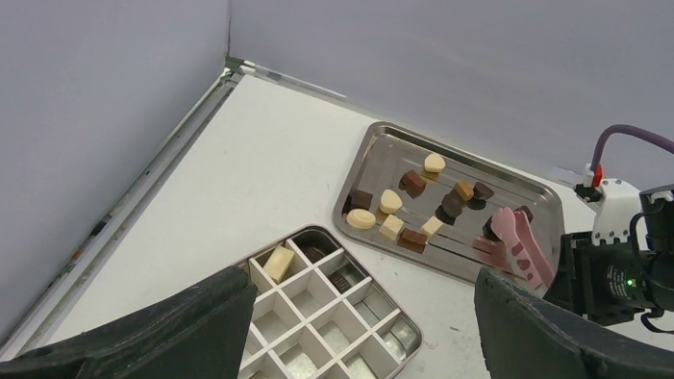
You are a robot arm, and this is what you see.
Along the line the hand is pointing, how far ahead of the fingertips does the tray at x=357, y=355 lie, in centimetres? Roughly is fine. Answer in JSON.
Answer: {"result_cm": 9}
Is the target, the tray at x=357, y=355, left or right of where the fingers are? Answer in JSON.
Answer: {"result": "left"}
